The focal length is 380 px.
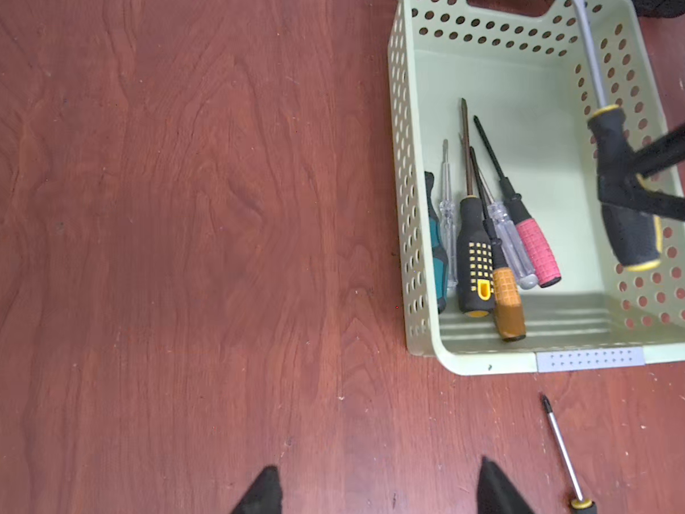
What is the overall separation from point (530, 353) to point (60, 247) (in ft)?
1.038

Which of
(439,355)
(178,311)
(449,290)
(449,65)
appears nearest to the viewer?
(439,355)

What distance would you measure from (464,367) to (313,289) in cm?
12.9

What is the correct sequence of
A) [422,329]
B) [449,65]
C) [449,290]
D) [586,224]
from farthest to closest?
[449,65], [586,224], [449,290], [422,329]

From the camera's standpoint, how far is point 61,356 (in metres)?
0.269

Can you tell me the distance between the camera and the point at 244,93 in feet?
1.088

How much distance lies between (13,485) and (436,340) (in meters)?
0.262

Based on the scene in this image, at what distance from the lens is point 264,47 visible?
1.133 ft

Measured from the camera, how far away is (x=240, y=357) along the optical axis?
0.917ft

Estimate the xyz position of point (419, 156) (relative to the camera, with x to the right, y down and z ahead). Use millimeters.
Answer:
(51, -61, 244)

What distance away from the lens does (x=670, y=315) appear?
260 mm

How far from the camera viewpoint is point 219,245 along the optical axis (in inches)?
11.72

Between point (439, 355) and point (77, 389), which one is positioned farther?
point (77, 389)

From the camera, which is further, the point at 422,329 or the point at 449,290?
the point at 449,290

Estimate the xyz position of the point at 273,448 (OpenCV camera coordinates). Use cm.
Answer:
(-4.4, 12.1, 26.7)

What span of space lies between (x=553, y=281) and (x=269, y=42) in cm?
31.6

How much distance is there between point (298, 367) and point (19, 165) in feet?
0.778

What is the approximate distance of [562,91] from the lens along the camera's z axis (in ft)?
1.203

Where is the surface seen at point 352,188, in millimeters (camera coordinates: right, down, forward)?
(10, -53, 320)

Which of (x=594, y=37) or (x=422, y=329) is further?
(x=594, y=37)

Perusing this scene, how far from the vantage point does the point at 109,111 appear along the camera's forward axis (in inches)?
12.38

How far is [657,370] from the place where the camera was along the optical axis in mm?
308

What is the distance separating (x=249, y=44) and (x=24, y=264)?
23.0 centimetres
